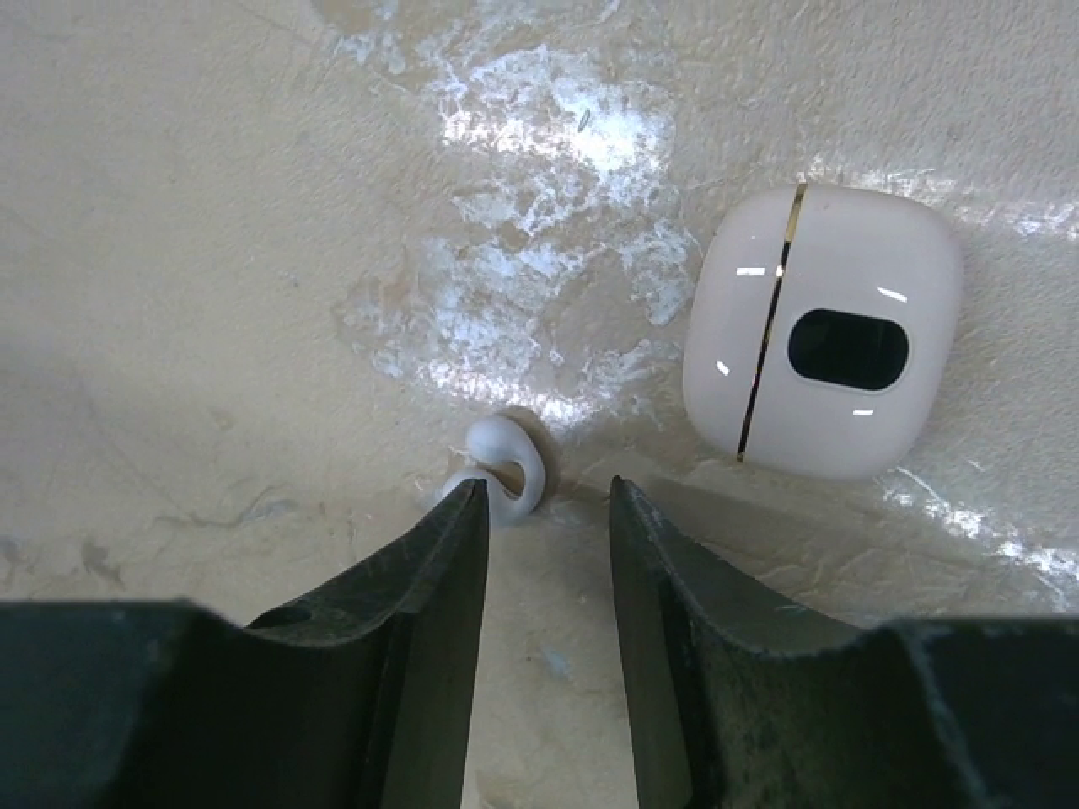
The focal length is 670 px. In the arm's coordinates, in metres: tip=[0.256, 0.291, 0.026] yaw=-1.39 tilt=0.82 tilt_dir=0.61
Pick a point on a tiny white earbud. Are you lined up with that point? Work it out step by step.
Tiny white earbud: pixel (506, 459)
Spot straight below the gripper: (572, 479)
Offset right in the image ≈ -0.018 m
Offset up in the image ≈ 0.004 m
Image right, in the arm's axes = (cos(yaw), sin(yaw)) = (cos(-1.39), sin(-1.39)) = (0.180, -0.984)
Image up, in the arm's axes = (-sin(yaw), cos(yaw)) = (0.984, 0.180)
Move = offset right · image right + offset up · image up = -0.018 · (0.180, -0.984) + 0.004 · (0.984, 0.180) = (0.001, 0.018) m
New position = tip + move = (0.256, 0.291) + (0.001, 0.018) = (0.257, 0.309) m
Length of the move = √(0.001² + 0.018²) = 0.018 m
Lined up (within 0.02 m)? 0.018 < 0.02, so yes
